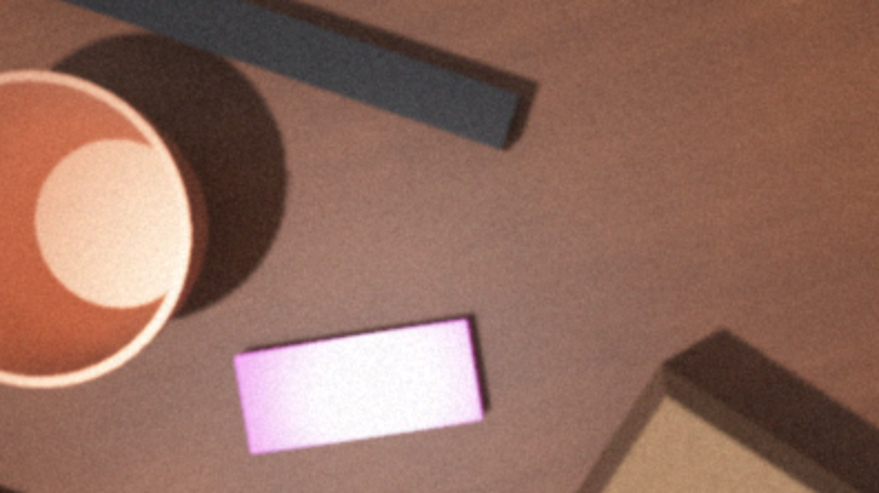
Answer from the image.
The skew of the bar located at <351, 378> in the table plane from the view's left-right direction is 9 degrees.
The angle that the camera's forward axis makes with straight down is 9 degrees.
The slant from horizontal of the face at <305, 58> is 0 degrees.
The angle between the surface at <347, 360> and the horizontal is 0 degrees.
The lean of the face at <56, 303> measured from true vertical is 18 degrees.
